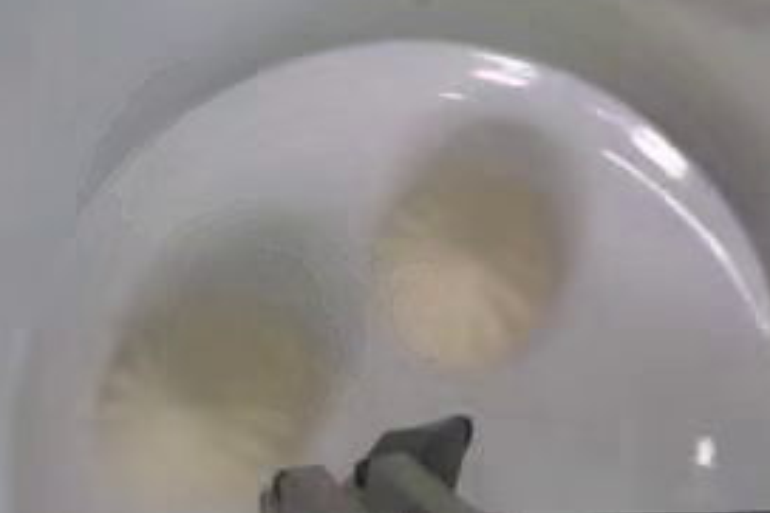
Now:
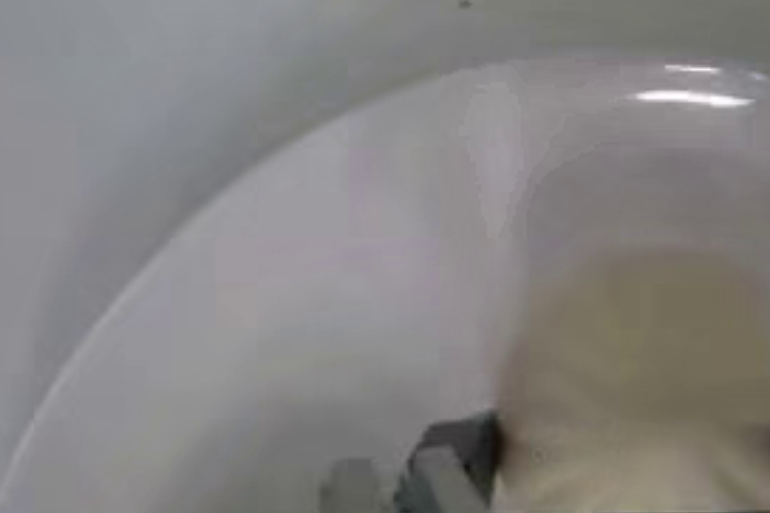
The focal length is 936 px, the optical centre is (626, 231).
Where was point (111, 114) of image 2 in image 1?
[183, 12]
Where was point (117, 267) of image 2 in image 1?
[165, 106]
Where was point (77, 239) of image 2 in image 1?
[143, 83]
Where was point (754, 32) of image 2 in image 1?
[591, 63]
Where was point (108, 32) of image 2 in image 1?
out of view
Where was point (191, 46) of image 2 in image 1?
out of view
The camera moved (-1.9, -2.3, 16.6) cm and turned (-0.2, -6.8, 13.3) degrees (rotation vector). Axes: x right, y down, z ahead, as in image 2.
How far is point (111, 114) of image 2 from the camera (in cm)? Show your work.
Same point in image 1: (183, 12)
Lens distortion: small
With the camera's turn undone = (183, 12) rotated by (0.2, 6.8, -13.3) degrees = (275, 110)
Parallax in x = 275 - 111 = 164 px
Pixels from centre = 275 - 626 = -351 px
Depth = (focal length · move right - pixels from centre · move ahead) / parallax = (936 · (-1.9) - (-351) · 16.6) / 164 = (-1778.4 - (-5826.6)) / 164 = 4048.2 / 164 = 24.7 cm
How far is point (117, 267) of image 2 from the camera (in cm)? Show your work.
Same point in image 1: (165, 106)
Lens distortion: small
With the camera's turn undone = (165, 106) rotated by (0.2, 6.8, -13.3) degrees = (279, 201)
Parallax in x = 279 - 117 = 162 px
Pixels from centre = 279 - 626 = -347 px
Depth = (focal length · move right - pixels from centre · move ahead) / parallax = (936 · (-1.9) - (-347) · 16.6) / 162 = (-1778.4 - (-5760.2)) / 162 = 3981.8 / 162 = 24.6 cm
